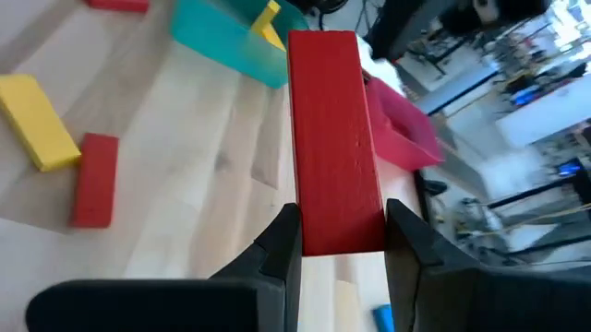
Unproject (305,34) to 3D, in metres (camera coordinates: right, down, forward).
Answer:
(0.002, -0.055, 0.123)

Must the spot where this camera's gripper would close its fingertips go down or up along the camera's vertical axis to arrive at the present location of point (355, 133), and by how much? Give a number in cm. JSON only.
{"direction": "up", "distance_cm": 3.1}

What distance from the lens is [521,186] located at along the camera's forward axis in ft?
12.02

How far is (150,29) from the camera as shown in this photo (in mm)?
345

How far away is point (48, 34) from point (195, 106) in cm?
13.9

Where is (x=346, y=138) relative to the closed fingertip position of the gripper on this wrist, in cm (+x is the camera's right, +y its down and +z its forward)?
(0.7, -2.9, 0.0)

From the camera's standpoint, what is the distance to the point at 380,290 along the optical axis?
0.263 ft

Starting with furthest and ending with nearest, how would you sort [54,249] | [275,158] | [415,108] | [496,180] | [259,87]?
[496,180]
[415,108]
[259,87]
[275,158]
[54,249]

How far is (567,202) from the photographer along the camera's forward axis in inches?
116.96

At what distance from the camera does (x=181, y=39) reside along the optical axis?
36.1 centimetres

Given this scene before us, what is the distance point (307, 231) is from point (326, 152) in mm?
29

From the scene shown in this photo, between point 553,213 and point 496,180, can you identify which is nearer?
point 553,213

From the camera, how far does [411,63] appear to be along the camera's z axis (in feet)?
12.27

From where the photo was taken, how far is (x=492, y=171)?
156.06 inches

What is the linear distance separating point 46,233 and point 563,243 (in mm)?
3374

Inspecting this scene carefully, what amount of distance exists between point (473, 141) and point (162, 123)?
4623 mm

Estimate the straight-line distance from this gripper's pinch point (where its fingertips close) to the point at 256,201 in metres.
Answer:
0.23

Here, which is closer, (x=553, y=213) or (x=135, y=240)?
(x=135, y=240)

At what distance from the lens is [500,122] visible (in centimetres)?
424.3

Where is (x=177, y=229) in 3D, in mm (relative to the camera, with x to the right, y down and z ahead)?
(-108, 54, 264)

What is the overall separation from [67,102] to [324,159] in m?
0.26

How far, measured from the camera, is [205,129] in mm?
332

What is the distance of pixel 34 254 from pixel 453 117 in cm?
445.1

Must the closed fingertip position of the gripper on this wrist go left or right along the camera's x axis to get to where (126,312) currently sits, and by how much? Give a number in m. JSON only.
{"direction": "left", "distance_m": 0.031}

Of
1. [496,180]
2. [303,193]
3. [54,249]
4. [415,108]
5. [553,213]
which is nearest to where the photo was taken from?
[303,193]

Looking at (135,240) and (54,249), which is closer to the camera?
(54,249)

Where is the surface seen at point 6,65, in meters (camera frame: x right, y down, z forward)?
(-0.231, -0.080, 0.234)
